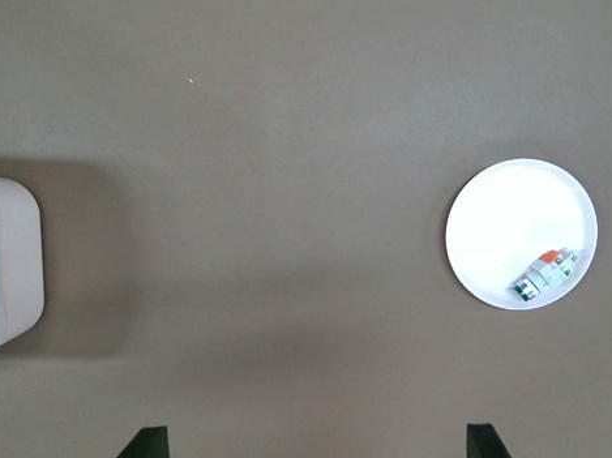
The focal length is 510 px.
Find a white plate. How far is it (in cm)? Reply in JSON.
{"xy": [492, 217], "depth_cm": 62.4}
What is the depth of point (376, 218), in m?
0.631
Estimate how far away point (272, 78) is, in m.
0.611
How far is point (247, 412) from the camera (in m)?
0.666
